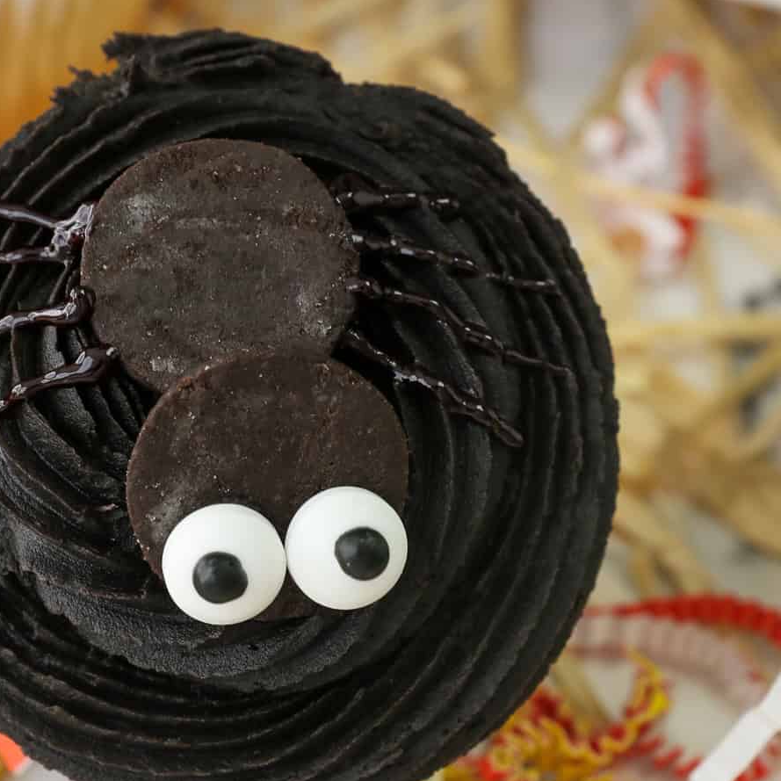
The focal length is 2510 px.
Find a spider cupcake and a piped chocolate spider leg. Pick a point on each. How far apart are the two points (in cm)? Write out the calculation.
Spider cupcake: pixel (244, 431), depth ≈ 21.1 cm
Piped chocolate spider leg: pixel (456, 325), depth ≈ 22.2 cm
Gap across the image ≈ 2.1 cm
Depth gap = 22.2 − 21.1 = 1.1 cm
Distance = √(gap across the image² + depth gap²) = √(2.1² + 1.1²) = 2.4 cm
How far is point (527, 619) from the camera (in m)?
0.223
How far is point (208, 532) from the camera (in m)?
0.207
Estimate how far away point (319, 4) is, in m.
0.356
